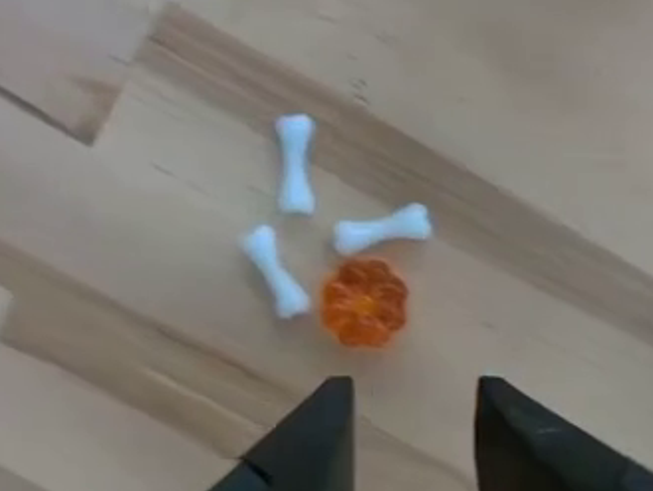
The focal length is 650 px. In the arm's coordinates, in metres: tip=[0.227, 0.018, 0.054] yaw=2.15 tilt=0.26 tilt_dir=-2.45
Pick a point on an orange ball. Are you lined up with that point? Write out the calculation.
Orange ball: pixel (364, 289)
Going straight down, the gripper lands at: (411, 348)
Offset right in the picture ≈ -0.013 m
Offset up in the picture ≈ 0.017 m
Picture right, in the arm's axes = (cos(yaw), sin(yaw)) = (cos(2.15), sin(2.15)) = (-0.547, 0.837)
Picture up, in the arm's axes = (-sin(yaw), cos(yaw)) = (-0.837, -0.547)
Move = offset right × picture right + offset up × picture up = -0.013 × (-0.547, 0.837) + 0.017 × (-0.837, -0.547) = (-0.007, -0.020) m
New position = tip + move = (0.227, 0.018) + (-0.007, -0.020) = (0.220, -0.002) m
Distance to move = √((-0.007)² + (-0.020)²) = 0.021 m
Lined up (within 0.02 m)? 0.021 ≥ 0.02, so no
